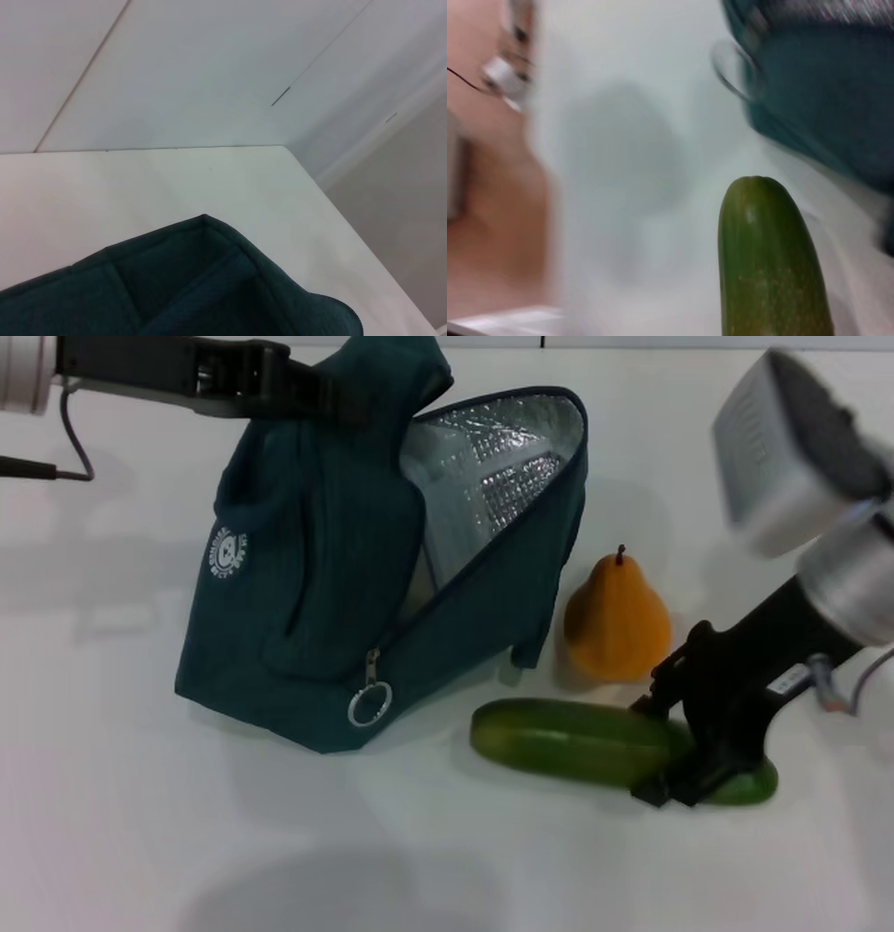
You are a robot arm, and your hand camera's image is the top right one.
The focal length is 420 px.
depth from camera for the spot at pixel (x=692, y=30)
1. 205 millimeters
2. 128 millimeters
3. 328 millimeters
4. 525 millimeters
3
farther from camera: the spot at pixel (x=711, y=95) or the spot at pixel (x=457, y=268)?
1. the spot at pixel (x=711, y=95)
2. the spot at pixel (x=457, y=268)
2
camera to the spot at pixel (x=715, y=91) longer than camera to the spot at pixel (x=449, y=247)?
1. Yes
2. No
2
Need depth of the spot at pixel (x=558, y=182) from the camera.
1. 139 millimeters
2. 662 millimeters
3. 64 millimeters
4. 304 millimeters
4
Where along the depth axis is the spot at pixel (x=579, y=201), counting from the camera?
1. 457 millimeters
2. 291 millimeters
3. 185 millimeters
2
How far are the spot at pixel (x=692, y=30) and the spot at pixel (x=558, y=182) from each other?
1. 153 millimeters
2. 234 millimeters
1
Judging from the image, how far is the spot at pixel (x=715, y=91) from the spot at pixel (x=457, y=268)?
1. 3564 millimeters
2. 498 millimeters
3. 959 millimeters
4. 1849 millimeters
3
